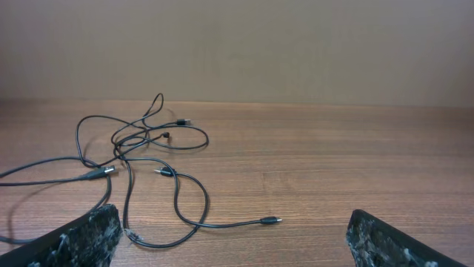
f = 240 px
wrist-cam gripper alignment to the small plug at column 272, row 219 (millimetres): right: 43, down: 153
